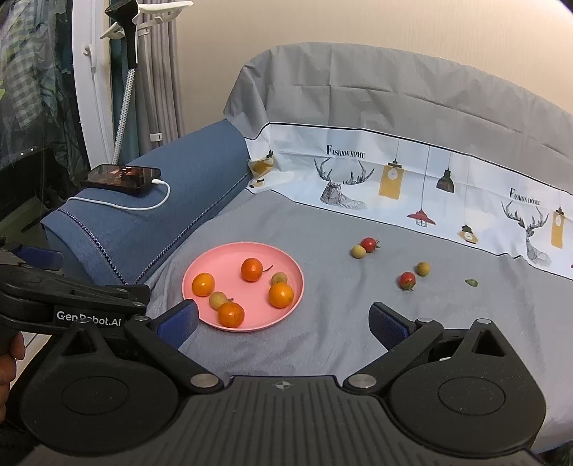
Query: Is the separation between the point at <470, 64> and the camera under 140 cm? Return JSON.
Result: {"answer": true}
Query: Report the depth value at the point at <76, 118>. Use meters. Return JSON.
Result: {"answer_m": 1.341}
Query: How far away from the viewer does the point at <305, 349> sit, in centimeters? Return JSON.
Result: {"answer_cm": 35.4}
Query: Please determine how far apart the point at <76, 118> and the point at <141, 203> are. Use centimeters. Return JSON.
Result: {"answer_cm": 177.2}
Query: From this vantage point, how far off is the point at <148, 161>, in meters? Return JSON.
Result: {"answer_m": 0.504}
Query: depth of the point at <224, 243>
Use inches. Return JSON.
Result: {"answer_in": 20.5}
